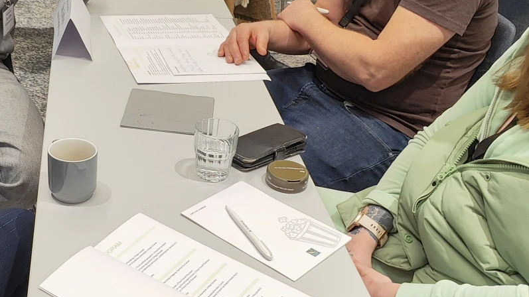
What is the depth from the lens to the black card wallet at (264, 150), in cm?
134.2
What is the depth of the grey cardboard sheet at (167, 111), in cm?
146.3
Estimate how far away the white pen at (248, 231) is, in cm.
110.8
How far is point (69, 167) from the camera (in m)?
1.15
